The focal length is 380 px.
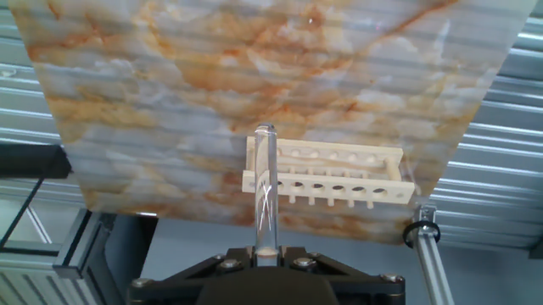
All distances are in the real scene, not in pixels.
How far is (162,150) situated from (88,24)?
21.4 centimetres

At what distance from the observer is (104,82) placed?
524 mm

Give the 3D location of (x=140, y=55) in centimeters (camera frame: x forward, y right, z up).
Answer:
(49.4, -17.2, 12.0)

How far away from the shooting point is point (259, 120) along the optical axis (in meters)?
0.561

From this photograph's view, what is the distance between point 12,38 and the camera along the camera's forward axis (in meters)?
0.485

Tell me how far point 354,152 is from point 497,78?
0.211m

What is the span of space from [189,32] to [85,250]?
504mm

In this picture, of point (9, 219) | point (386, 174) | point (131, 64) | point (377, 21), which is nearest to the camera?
point (377, 21)

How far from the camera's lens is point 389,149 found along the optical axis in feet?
1.918

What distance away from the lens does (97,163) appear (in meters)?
0.633

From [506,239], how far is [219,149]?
0.577m

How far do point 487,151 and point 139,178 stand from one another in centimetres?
56.1

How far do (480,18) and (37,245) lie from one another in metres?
0.810

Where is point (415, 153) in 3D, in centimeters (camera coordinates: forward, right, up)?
(59.5, 21.8, -0.7)

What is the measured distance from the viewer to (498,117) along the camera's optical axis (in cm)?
54.7

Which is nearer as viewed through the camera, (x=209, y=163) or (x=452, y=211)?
(x=209, y=163)

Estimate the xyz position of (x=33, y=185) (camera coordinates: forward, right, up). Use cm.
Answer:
(66.9, -41.8, -6.3)

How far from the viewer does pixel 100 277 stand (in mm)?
818

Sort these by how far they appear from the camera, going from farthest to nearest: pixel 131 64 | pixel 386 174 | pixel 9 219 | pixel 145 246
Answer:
pixel 145 246
pixel 9 219
pixel 386 174
pixel 131 64

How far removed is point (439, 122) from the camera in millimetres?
552

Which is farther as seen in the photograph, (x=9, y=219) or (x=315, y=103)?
(x=9, y=219)

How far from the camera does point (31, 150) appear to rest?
604 mm

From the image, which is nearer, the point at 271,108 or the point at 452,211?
the point at 271,108
